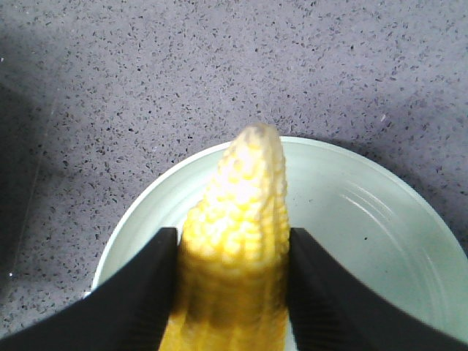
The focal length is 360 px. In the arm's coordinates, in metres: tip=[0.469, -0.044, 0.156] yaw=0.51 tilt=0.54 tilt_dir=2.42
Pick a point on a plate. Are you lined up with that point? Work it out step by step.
Plate: pixel (371, 221)
Where the gripper would land: (233, 254)
Error right in the image ≈ 0.060 m
Error up in the image ≈ 0.011 m
Image right, in the arm's axes = (cos(yaw), sin(yaw)) = (cos(0.51), sin(0.51)) = (0.873, 0.488)
Image up, in the arm's axes = (-sin(yaw), cos(yaw)) = (-0.488, 0.873)
Move = error right × image right + error up × image up = 0.060 × (0.873, 0.488) + 0.011 × (-0.488, 0.873) = (0.047, 0.039) m
New position = tip + move = (0.469, -0.044) + (0.047, 0.039) = (0.516, -0.005) m
Length of the move = √(0.047² + 0.039²) = 0.061 m
Lined up (within 0.02 m)? 0.061 ≥ 0.02, so no
